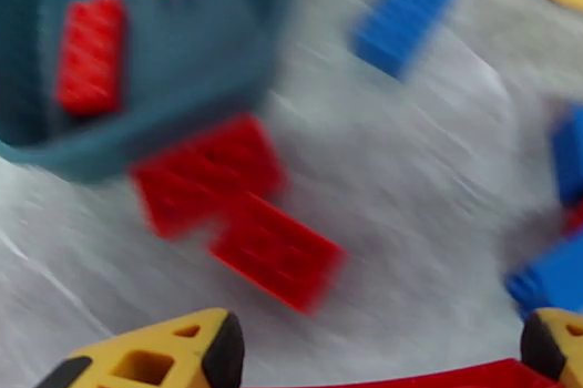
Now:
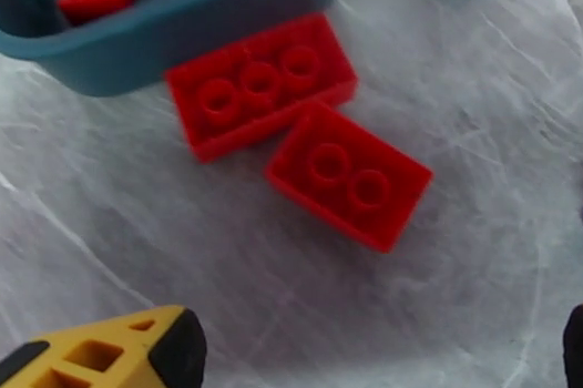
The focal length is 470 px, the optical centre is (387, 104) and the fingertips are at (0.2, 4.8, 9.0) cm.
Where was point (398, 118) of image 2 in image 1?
[324, 200]
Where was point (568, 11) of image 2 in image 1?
[497, 86]
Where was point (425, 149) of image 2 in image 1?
[348, 226]
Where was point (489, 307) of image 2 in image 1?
[408, 360]
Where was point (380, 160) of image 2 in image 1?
[300, 241]
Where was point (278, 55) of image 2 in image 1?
[218, 153]
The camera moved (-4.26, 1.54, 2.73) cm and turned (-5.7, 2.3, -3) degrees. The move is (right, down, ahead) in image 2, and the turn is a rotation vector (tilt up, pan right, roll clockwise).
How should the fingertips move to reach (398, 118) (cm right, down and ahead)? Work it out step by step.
Match in image 1: (324, 200)
Lens distortion: small
Corrected for the turn = (324, 200) rotated by (5.7, -2.3, 3) degrees = (302, 149)
Shift in x = 302 - 398 = -96 px
Pixels from centre = 302 - 387 = -85 px
Depth = (focal length * move right - pixels from centre * move ahead) / shift = (470 * (-4.26) - (-85) * 2.73) / (-96) = (-2002.2 - (-232.05)) / (-96) = -1770.15 / (-96) = 18.4 cm
Right of the camera = (x - centre x) * depth / focal length = (398 - 387) * 18.4 / 470 = 0.4 cm
Down from the camera = (y - centre y) * depth / focal length = (118 - 104) * 18.4 / 470 = 0.5 cm
Offset = (right, down, depth) - fingertips = (0.4, 0.5, 18.4) - (0.2, 4.8, 9.0) = (0.2, -4.3, 9.4) cm
Would closing now pinch that exact spot? no
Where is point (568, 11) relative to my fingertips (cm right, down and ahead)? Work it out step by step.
Match in image 1: (497, 86)
Lens distortion: too large to triangulate
Depth by eye: about 22.6 cm
Right of the camera: about 9.4 cm
Down from the camera: about -4.8 cm
Offset = (right, down, depth) - fingertips = (9.4, -4.8, 22.6) - (0.2, 4.8, 9.0) = (9.2, -9.6, 13.6) cm
Would closing now pinch that exact spot? no
